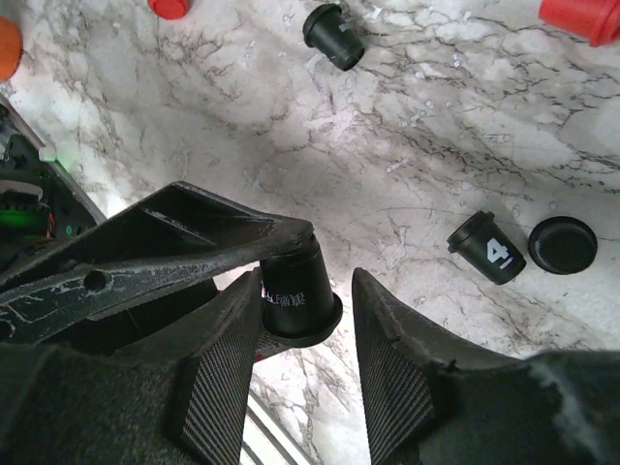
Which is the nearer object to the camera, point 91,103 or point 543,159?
point 543,159

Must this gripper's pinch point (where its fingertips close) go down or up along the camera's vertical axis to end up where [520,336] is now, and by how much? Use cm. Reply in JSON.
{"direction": "down", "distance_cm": 5.1}

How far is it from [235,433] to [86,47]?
50.2 cm

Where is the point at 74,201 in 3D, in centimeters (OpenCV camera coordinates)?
(-27.9, -3.9, 44.2)

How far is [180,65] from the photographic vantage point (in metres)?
0.380

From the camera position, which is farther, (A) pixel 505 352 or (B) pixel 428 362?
(A) pixel 505 352

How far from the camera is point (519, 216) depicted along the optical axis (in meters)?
0.253

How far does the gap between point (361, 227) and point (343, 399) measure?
14.2cm

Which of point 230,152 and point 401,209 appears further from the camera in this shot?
point 230,152

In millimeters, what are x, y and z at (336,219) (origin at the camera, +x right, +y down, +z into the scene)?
(20, -12, 310)

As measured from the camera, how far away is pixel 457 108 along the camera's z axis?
0.269 m

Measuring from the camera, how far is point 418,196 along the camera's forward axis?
0.924 feet

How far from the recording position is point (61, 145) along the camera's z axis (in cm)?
46.4

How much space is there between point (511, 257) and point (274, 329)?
0.522ft

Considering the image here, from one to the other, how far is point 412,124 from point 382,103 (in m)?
0.030

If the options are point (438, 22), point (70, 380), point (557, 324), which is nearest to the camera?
point (70, 380)

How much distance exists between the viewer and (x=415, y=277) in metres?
0.284

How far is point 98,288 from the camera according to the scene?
0.446 ft

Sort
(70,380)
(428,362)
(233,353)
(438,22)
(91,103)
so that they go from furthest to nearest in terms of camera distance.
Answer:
(91,103)
(438,22)
(233,353)
(428,362)
(70,380)

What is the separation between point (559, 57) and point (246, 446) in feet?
1.305

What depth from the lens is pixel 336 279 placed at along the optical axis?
0.311 metres

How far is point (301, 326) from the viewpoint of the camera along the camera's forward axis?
155mm

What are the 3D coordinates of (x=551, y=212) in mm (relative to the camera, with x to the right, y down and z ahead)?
(156, -14, 245)

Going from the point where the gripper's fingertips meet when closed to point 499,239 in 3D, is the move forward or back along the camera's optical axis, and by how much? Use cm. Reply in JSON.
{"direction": "forward", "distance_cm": 8.5}

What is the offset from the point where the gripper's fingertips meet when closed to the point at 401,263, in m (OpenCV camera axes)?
(0.073, 0.003, 0.139)

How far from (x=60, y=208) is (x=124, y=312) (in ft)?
1.158

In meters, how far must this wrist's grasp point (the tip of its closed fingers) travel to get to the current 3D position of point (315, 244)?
0.016
